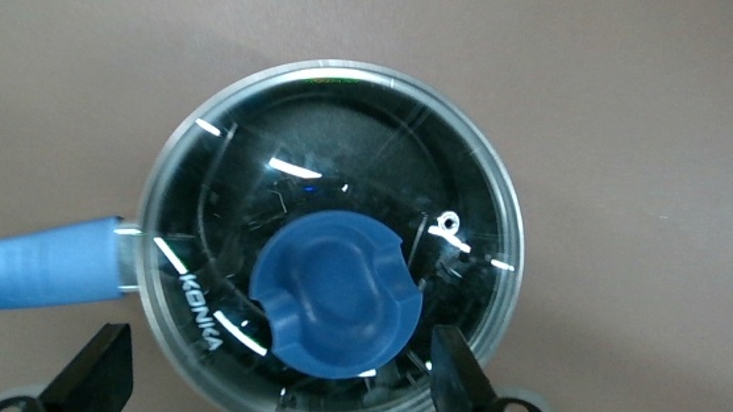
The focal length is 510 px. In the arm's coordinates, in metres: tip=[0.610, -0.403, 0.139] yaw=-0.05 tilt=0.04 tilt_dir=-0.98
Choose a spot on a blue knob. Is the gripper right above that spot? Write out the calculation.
Blue knob: pixel (333, 287)
Spot straight below the gripper: (286, 303)
Gap right in the picture ≈ 0.018 m
Gap up in the picture ≈ 0.004 m
Picture right, in the arm's axes = (cos(yaw), sin(yaw)) = (cos(-0.05), sin(-0.05)) = (0.999, -0.050)
Picture up, in the arm's axes = (-sin(yaw), cos(yaw)) = (0.050, 0.999)
Move = gap right × picture right + gap up × picture up = 0.018 × (0.999, -0.050) + 0.004 × (0.050, 0.999) = (0.018, 0.003) m
New position = tip + move = (0.610, -0.403) + (0.018, 0.003) = (0.628, -0.400) m
Distance to move = √(0.018² + 0.003²) = 0.018 m
Lined up (within 0.02 m)? 0.018 < 0.02, so yes
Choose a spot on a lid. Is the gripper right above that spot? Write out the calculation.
Lid: pixel (366, 159)
Spot straight below the gripper: (286, 303)
Gap right in the picture ≈ 0.041 m
Gap up in the picture ≈ 0.037 m
Picture right, in the arm's axes = (cos(yaw), sin(yaw)) = (cos(-0.05), sin(-0.05)) = (0.999, -0.050)
Picture up, in the arm's axes = (-sin(yaw), cos(yaw)) = (0.050, 0.999)
Move = gap right × picture right + gap up × picture up = 0.041 × (0.999, -0.050) + 0.037 × (0.050, 0.999) = (0.043, 0.035) m
New position = tip + move = (0.610, -0.403) + (0.043, 0.035) = (0.653, -0.368) m
Distance to move = √(0.043² + 0.035²) = 0.055 m
Lined up (within 0.02 m)? 0.055 ≥ 0.02, so no
